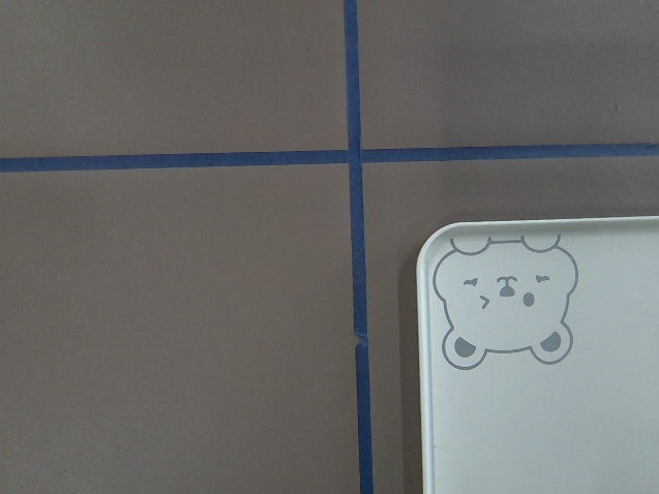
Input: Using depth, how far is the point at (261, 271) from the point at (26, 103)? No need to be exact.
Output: 20 cm
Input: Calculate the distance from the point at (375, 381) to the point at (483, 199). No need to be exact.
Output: 16 cm
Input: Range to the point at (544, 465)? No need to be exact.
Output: 36 cm
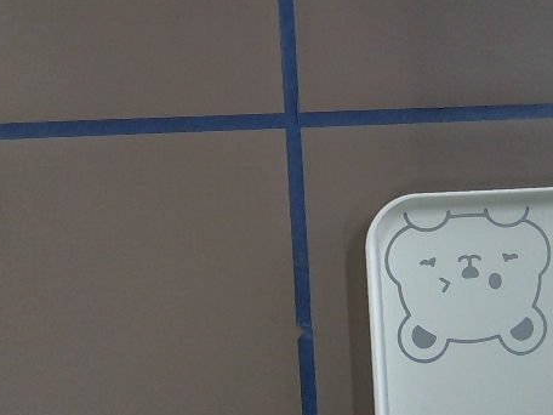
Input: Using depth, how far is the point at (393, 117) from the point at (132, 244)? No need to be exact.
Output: 19 cm
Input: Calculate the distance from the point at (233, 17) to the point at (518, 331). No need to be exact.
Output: 28 cm
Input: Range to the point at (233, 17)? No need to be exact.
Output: 37 cm
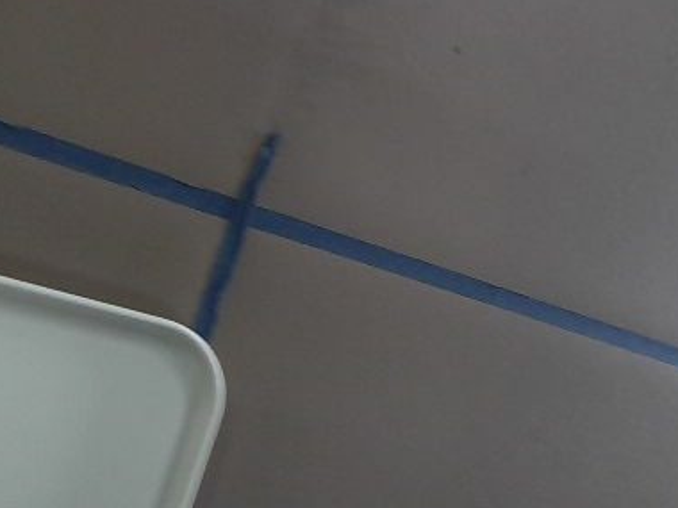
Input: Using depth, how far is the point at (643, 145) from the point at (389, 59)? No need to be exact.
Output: 17 cm
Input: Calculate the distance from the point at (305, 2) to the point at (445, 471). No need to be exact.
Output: 24 cm
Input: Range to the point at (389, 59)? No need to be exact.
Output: 40 cm
